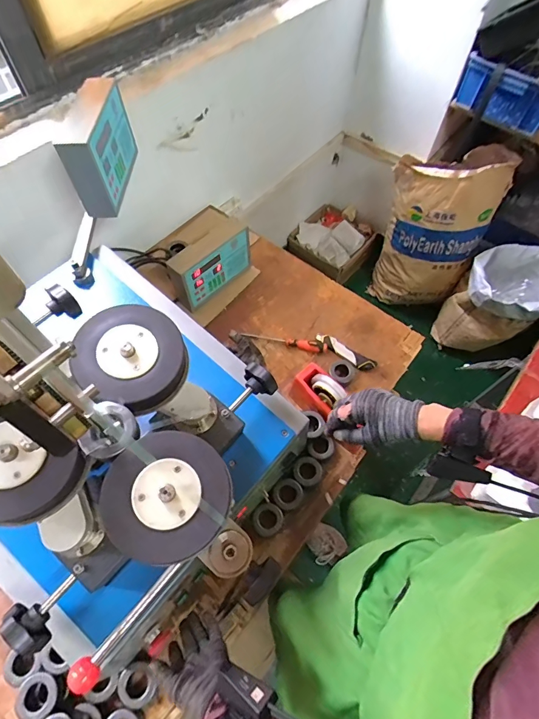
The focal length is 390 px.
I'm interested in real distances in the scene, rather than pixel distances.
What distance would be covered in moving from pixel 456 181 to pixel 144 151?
96.4cm

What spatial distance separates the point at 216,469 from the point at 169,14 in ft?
3.378

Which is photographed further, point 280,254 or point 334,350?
point 280,254

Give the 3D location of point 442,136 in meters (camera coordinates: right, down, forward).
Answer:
(0.628, -0.808, 1.399)

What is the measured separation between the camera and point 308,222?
6.074ft

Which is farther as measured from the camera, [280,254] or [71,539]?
[280,254]

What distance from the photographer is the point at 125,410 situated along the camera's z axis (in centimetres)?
43.7

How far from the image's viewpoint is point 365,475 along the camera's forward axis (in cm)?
144.9

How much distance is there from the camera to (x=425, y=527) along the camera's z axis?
1.747ft

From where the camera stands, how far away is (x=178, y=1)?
0.883 m

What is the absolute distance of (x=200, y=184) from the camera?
121.4cm

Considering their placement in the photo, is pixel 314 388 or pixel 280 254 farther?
pixel 280 254

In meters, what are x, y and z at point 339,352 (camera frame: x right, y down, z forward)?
(0.176, -0.018, 0.968)

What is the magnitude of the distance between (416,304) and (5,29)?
5.151 feet

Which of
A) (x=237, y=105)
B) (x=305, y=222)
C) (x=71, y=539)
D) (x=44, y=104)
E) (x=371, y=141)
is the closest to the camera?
(x=71, y=539)

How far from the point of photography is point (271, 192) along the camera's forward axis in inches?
57.27

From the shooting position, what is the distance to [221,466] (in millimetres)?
439

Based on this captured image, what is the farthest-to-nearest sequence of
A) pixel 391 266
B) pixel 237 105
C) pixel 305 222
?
pixel 305 222 → pixel 391 266 → pixel 237 105

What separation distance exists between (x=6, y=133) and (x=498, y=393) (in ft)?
4.810

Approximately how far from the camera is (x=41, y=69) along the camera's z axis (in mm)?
753

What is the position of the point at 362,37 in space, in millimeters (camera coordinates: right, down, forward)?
(318, -1105, 1325)

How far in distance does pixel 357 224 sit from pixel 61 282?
4.677ft

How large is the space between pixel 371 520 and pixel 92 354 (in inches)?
22.34
